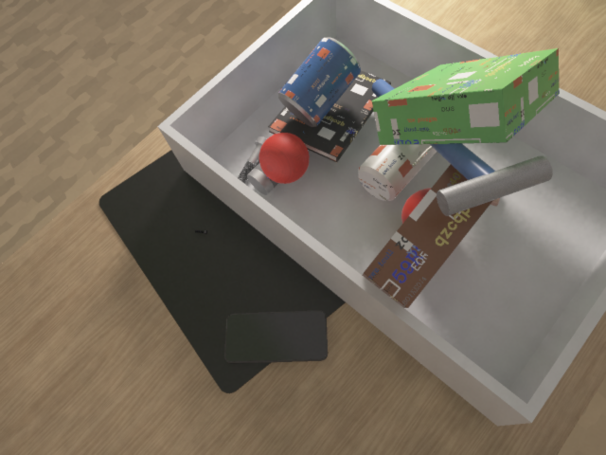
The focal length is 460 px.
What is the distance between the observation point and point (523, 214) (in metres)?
0.69

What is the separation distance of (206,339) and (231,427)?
0.403 ft

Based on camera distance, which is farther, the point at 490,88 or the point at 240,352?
the point at 240,352

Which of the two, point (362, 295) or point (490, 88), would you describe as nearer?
point (490, 88)

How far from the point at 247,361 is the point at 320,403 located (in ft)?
0.37

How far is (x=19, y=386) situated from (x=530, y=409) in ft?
2.18

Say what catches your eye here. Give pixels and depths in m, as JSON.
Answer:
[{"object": "box", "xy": [421, 244], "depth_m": 0.519}, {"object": "hammer", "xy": [480, 173], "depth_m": 0.469}, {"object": "can", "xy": [320, 81], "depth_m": 0.647}]

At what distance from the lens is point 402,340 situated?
1.956 ft

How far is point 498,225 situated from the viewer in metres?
0.69

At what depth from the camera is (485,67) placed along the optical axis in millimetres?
576

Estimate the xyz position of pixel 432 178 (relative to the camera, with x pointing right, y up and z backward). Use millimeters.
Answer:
(205, 77, -731)

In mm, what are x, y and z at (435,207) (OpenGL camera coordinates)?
(150, 23, -524)

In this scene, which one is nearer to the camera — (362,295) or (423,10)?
(362,295)

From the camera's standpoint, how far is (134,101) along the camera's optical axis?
6.472 ft

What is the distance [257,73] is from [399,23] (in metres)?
0.24

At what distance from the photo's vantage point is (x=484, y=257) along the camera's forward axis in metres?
0.67

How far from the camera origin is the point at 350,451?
586 millimetres

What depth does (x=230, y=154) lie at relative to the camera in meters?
0.78
